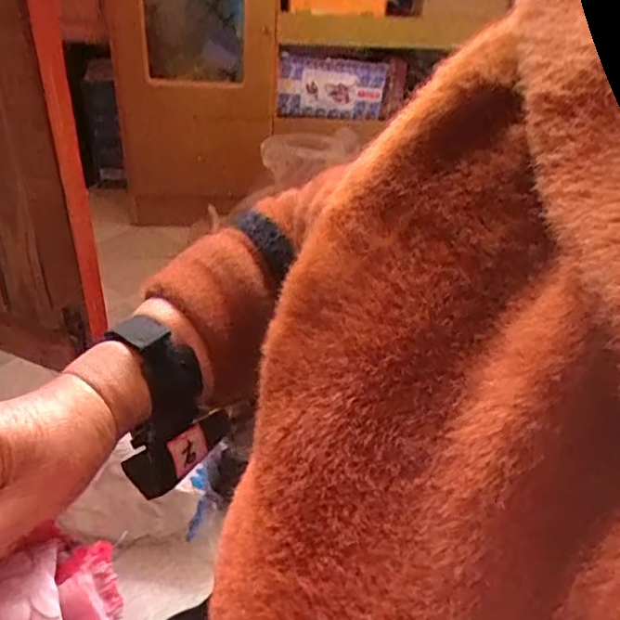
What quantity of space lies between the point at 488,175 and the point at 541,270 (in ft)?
0.128

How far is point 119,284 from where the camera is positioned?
1.191 m

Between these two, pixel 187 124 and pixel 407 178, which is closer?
pixel 407 178

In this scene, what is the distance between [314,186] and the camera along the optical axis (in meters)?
0.410

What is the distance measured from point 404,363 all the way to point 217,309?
214mm

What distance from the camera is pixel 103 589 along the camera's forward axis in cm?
31.0

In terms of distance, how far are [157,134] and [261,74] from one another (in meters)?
0.276

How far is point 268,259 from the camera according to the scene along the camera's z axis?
404 millimetres

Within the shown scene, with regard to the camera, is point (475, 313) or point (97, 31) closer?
point (475, 313)

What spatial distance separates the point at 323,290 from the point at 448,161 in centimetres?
6.1

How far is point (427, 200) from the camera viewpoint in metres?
0.208

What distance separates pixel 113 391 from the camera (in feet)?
1.110

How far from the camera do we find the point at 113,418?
13.16 inches

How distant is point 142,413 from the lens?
1.155 feet

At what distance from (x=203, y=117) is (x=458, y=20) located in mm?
570

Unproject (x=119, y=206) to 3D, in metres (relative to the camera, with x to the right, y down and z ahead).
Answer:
(-0.416, -0.225, 1.355)

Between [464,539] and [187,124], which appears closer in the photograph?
[464,539]

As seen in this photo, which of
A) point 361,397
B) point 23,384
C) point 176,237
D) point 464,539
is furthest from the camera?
point 176,237

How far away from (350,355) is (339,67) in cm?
112.2

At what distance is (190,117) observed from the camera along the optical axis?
1170 millimetres

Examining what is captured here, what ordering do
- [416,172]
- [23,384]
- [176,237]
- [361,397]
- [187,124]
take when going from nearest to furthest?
[361,397] → [416,172] → [23,384] → [187,124] → [176,237]

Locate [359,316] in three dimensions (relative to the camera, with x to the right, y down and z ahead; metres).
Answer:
(0.016, 0.002, 0.196)

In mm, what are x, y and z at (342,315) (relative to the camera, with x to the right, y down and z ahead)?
(10, 2, 198)
